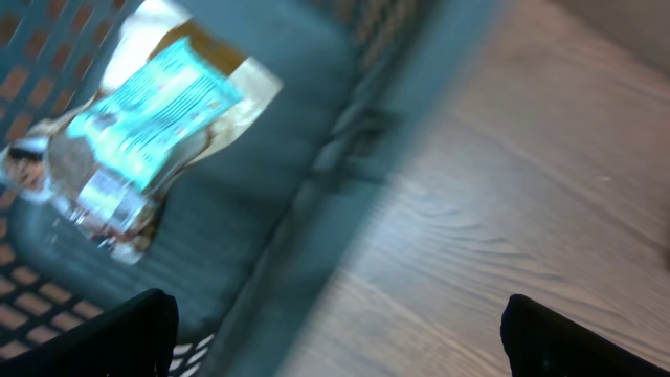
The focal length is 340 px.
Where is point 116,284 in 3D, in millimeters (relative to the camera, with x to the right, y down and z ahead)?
(-222, 96, 341)

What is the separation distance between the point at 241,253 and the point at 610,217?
0.418 m

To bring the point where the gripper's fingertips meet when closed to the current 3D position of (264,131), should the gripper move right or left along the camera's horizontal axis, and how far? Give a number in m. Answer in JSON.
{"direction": "left", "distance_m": 0.071}

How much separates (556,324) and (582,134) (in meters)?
0.397

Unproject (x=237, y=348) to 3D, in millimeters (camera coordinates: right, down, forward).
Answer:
(-110, 176, 375)

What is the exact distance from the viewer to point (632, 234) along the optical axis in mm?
387

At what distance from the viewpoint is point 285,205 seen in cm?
36.9

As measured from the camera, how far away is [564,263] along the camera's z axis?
38.5 cm

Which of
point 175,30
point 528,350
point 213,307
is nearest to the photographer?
point 528,350

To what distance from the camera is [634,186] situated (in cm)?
38.6

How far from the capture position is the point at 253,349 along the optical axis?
0.376 m

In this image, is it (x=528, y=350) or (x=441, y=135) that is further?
(x=441, y=135)

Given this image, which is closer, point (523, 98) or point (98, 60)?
point (98, 60)

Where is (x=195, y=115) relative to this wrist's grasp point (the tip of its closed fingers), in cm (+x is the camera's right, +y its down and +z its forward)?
(-13.3, -10.3, 22.6)

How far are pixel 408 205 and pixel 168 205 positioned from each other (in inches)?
9.94

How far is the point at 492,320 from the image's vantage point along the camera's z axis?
384 millimetres

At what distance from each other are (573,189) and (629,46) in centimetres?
17.3

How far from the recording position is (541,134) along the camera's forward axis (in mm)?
382

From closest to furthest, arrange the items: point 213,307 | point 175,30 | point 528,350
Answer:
point 528,350 → point 175,30 → point 213,307

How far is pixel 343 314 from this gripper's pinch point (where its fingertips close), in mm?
303

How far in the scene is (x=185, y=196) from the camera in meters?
0.340

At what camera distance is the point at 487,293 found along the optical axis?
0.384 m

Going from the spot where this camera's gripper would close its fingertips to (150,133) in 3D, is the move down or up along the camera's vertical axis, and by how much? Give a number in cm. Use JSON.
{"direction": "up", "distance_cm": 8.4}

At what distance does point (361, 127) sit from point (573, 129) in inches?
9.50

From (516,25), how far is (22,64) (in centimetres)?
49.5

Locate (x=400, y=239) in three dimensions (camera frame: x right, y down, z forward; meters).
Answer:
(0.071, 0.056, 0.379)

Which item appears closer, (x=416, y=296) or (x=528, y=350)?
(x=528, y=350)
